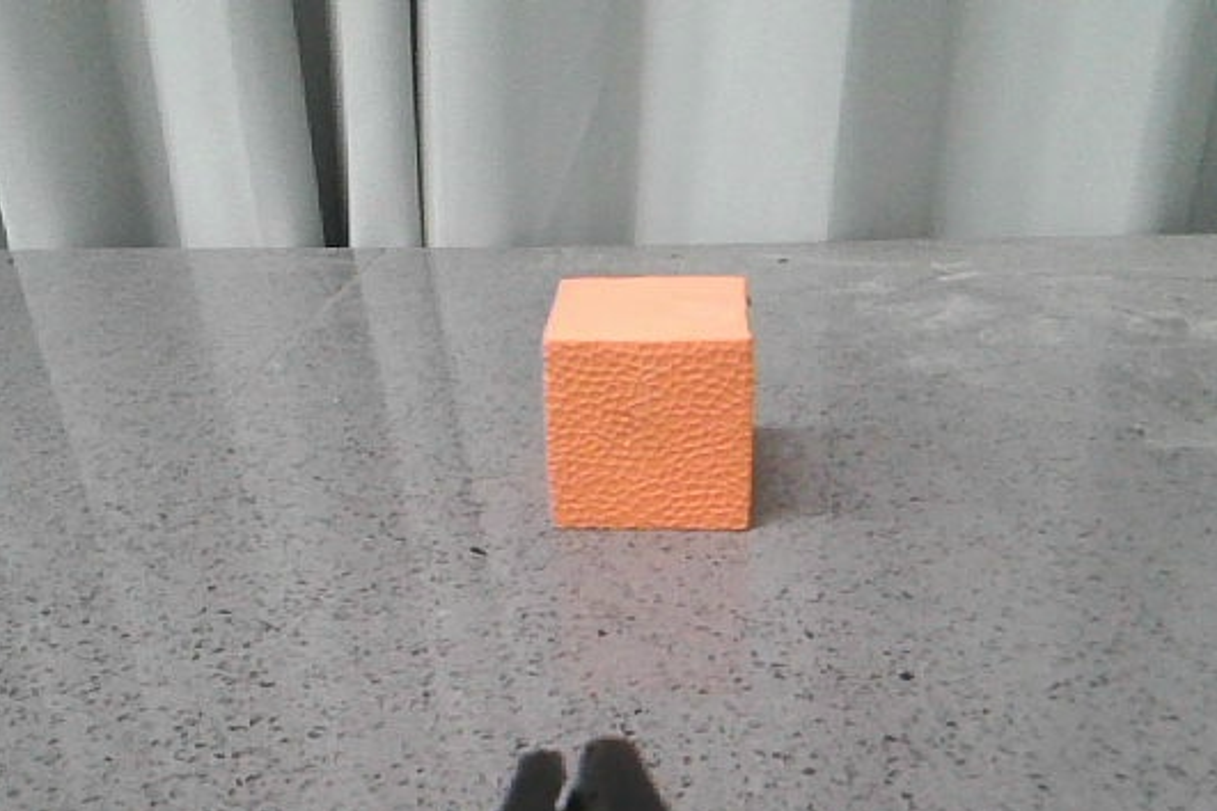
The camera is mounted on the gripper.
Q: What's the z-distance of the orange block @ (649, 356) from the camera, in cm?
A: 31.1 centimeters
